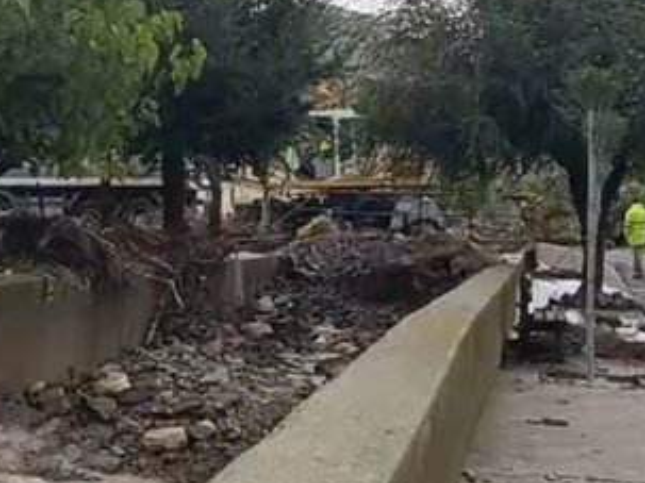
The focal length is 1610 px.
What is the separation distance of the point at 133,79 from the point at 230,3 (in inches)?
240

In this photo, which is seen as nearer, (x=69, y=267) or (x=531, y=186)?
(x=69, y=267)

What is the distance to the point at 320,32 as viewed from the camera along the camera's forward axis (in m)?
19.2

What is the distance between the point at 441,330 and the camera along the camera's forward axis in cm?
949

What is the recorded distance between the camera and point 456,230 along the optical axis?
1211 inches

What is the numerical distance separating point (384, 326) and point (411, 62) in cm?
333

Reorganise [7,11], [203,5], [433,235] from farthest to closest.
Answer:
[433,235], [203,5], [7,11]

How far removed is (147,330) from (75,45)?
435 cm

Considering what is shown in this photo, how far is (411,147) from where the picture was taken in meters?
20.2

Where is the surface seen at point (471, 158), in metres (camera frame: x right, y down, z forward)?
(1.81, -1.01, 19.70)

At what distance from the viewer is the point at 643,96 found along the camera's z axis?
10.8 meters

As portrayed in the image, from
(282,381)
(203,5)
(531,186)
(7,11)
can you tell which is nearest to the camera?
(7,11)

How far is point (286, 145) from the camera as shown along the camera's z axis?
1944 cm

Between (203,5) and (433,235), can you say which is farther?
(433,235)

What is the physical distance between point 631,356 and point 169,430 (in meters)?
6.49

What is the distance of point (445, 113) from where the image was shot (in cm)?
1911

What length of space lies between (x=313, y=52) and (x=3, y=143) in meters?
7.24

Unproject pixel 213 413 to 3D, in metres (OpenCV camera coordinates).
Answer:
(-0.79, 1.26, 11.72)

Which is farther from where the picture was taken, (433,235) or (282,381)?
(433,235)

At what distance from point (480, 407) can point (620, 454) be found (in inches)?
57.0

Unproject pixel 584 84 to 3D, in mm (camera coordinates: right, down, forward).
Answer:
(2294, -1382, 14262)

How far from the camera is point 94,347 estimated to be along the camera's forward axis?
541 inches

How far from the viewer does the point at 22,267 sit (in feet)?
42.0
